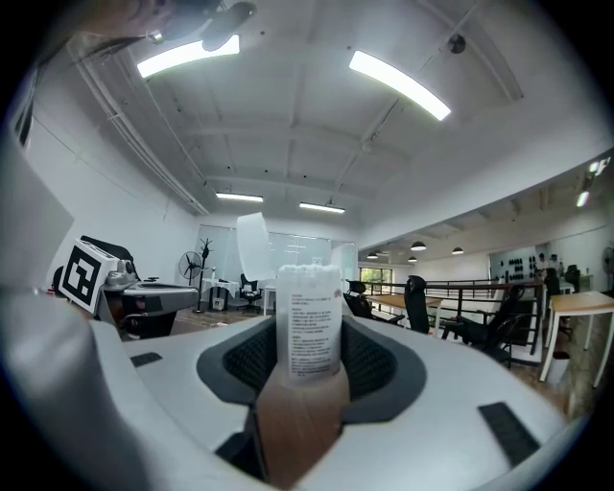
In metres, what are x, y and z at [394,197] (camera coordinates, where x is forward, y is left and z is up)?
(3.237, -2.096, 1.244)

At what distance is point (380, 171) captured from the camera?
3158 mm

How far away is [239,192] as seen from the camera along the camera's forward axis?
4.16 m

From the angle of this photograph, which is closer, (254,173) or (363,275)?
(254,173)

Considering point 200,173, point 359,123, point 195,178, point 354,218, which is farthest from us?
point 354,218

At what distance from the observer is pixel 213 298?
3.29 metres

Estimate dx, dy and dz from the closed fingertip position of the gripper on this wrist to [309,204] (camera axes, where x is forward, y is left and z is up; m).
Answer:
(3.334, 0.034, 1.073)

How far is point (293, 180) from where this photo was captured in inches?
144.48

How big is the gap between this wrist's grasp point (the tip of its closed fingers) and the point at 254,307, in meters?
4.26

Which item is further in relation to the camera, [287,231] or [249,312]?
[287,231]

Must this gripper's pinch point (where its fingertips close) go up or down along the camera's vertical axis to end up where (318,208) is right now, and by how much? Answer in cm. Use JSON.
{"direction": "up", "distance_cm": 99.4}

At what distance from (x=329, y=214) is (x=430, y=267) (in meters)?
4.30

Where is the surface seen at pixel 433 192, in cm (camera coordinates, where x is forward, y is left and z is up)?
(216.5, -230.6, 102.9)

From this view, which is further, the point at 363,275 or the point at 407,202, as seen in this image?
the point at 363,275

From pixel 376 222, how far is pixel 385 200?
0.68 m

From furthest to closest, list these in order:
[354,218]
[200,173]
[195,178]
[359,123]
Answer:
[354,218], [195,178], [200,173], [359,123]

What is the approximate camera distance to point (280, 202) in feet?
15.05

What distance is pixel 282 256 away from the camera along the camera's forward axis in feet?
14.03

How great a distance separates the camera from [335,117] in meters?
2.00

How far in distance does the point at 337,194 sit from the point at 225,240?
3591mm

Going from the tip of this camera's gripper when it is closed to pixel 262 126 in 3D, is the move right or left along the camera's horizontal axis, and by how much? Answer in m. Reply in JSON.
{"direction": "left", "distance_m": 0.892}

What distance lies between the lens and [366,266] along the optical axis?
214.39 inches

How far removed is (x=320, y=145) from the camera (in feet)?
8.66

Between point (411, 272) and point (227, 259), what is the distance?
642.4 centimetres

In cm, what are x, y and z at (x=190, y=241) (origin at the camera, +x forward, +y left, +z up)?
(371.0, 372.0, 16.8)

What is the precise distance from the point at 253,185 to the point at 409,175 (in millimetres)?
4074

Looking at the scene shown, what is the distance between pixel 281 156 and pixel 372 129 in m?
2.02
